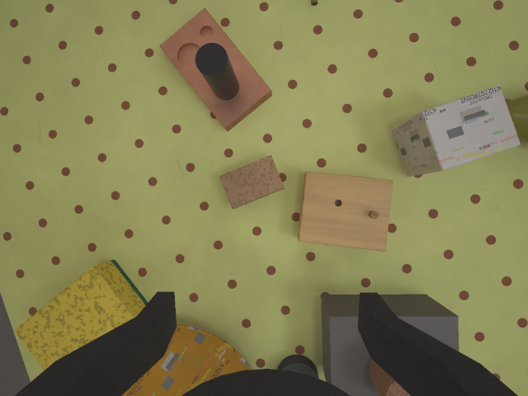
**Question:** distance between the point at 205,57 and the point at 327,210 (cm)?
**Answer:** 16.7

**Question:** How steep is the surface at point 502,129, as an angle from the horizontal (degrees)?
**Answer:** 0

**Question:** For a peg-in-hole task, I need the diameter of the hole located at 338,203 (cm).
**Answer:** 0.6

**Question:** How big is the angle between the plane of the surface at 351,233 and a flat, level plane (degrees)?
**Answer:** 0

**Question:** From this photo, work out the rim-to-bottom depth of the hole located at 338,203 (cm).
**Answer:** 1.2

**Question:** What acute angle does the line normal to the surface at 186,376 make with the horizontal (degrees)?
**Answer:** 90

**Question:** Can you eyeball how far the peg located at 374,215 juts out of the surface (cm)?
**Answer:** 0.8

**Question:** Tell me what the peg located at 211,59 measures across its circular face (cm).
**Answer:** 2.6

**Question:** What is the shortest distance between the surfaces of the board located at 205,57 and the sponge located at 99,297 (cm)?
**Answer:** 18.1

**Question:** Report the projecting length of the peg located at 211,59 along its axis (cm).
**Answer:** 6.4

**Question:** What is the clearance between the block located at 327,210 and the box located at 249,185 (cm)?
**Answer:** 1.8

